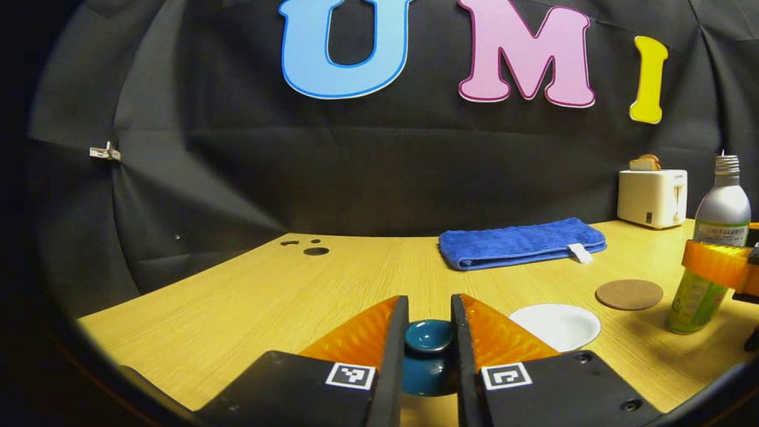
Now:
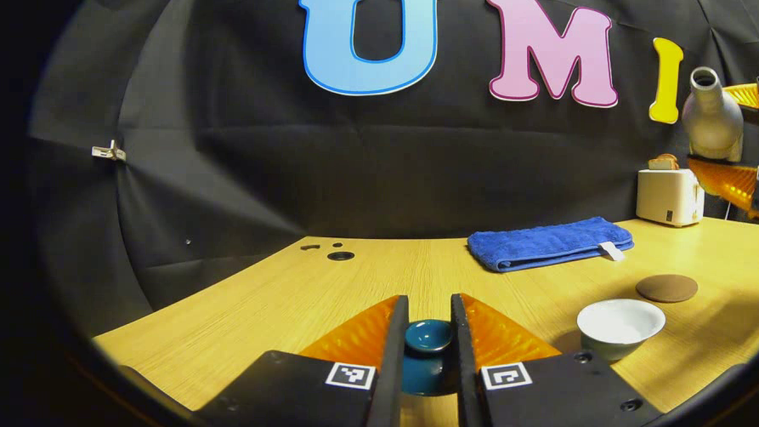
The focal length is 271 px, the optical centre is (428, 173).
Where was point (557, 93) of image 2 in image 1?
[529, 94]
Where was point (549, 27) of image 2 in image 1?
[522, 28]
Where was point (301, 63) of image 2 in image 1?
[280, 68]
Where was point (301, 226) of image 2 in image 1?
[283, 224]
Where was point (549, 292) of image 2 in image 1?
[505, 292]
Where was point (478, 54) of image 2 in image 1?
[449, 57]
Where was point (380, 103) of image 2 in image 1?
[353, 106]
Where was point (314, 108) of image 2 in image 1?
[292, 111]
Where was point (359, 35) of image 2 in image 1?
[334, 40]
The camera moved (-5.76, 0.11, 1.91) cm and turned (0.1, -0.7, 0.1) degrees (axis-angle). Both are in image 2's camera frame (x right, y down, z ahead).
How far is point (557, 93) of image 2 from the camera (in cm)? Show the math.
In image 1: (529, 94)
Lens distortion: too large to triangulate
Estimated depth ≈ 57.1 cm
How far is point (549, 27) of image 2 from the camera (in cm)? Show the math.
In image 1: (522, 28)
Lens distortion: too large to triangulate
Estimated depth ≈ 52.2 cm
